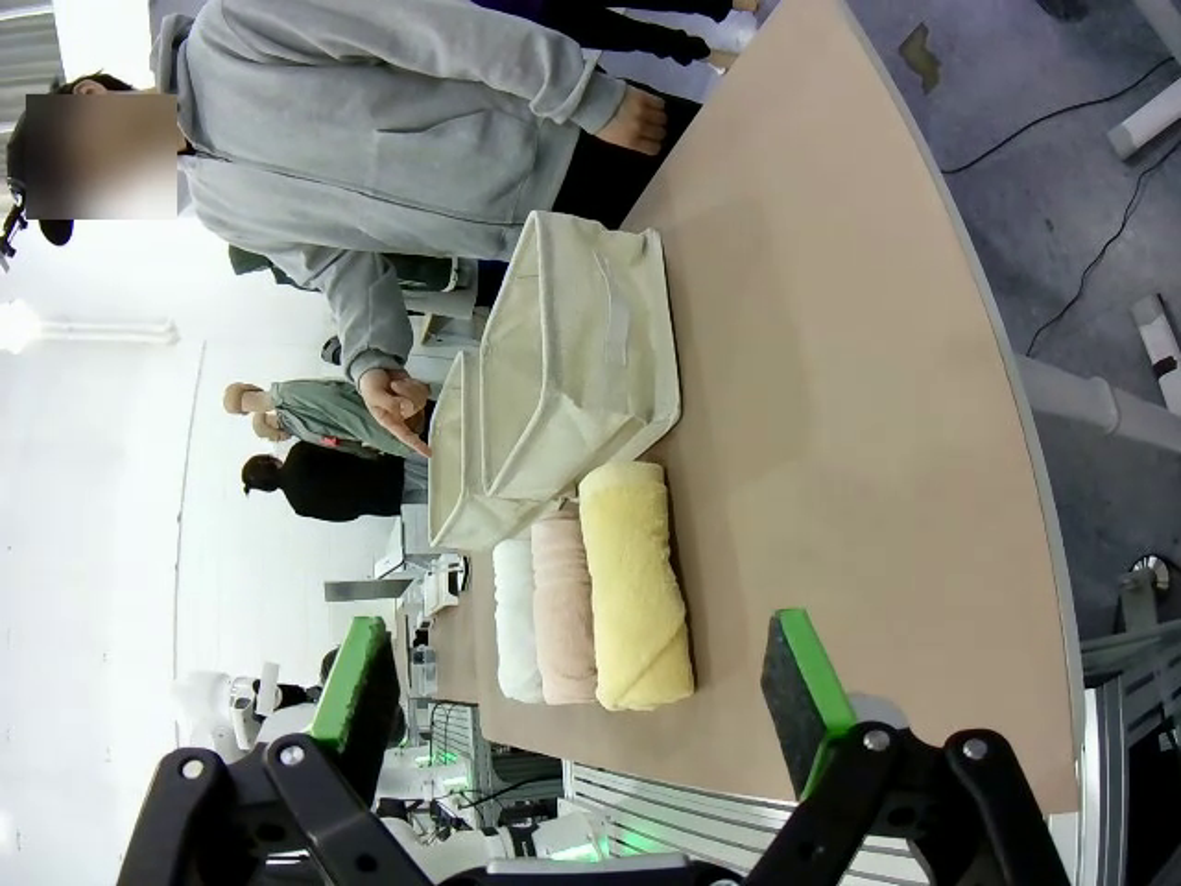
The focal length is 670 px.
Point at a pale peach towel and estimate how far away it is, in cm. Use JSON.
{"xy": [563, 628], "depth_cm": 68.8}
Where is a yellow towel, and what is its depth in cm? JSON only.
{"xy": [641, 635], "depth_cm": 53.2}
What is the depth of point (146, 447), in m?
4.497
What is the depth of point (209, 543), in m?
4.450
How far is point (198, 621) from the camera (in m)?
4.162
